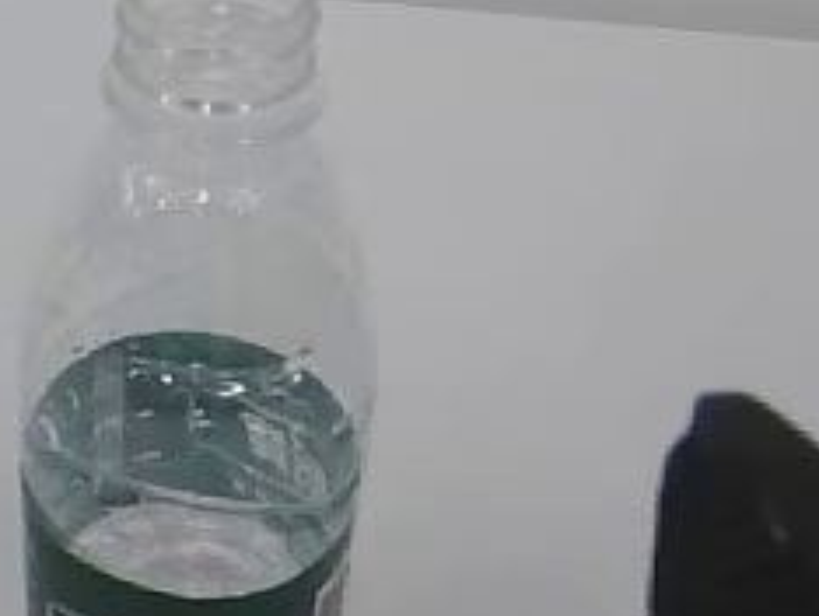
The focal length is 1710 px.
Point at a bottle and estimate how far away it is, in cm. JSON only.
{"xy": [197, 337], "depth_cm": 25.8}
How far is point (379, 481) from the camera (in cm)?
39.7
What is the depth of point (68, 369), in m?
0.269
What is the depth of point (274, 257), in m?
0.257
